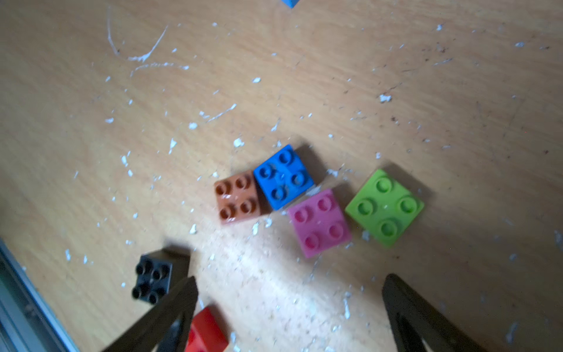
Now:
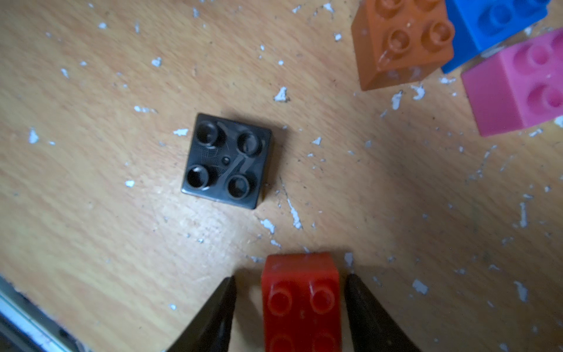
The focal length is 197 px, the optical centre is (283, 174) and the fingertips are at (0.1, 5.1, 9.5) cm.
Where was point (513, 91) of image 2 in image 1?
[297, 234]
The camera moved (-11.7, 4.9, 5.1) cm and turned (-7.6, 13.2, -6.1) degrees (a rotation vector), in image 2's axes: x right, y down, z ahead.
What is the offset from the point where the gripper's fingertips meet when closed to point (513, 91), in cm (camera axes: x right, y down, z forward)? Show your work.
Match in image 1: (297, 234)
Lens distortion: small
With the camera's turn undone = (297, 234) rotated by (7.6, -13.2, 6.1) degrees = (247, 206)
Parallax in x = 247 - 513 = -266 px
Pixels from centre = 247 - 283 = -36 px
Depth = (focal length * move right - pixels from centre * move ahead) / parallax = (197 * (-11.7) - (-36) * 5.1) / (-266) = (-2304.9 - (-183.6)) / (-266) = -2121.3 / (-266) = 8.0 cm
Right of the camera ≈ 9.3 cm
Down from the camera ≈ -3.1 cm
From the fingertips = (right, down, depth) - fingertips = (9.3, -3.1, 8.0) - (0.1, 5.1, 9.5) = (9.2, -8.2, -1.5) cm
Would the fingertips close on that exact spot? no
